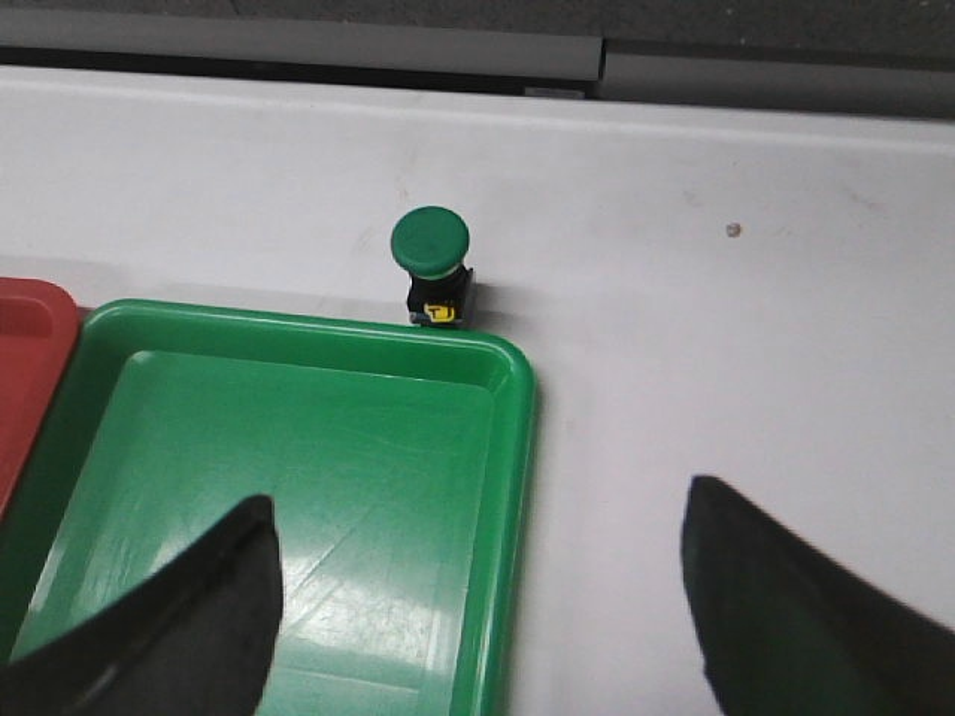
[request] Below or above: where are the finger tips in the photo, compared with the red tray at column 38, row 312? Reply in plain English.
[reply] The finger tips appear below the red tray at column 38, row 312 in the photo.
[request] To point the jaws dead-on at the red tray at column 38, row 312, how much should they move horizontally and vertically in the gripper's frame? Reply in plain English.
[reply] To center the red tray at column 38, row 312 on the tool axis, the gripper moves 0.244 m to the left and 0.057 m down.
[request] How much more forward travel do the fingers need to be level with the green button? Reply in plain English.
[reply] In the gripper's forward direction, the gap from the tips to the green button measures 0.247 m.
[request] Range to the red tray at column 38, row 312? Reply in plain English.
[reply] The distance from the camera to the red tray is 0.407 m.
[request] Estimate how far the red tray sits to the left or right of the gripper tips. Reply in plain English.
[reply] To be in line with the red tray, the fingertips should slide 0.244 m to the left.
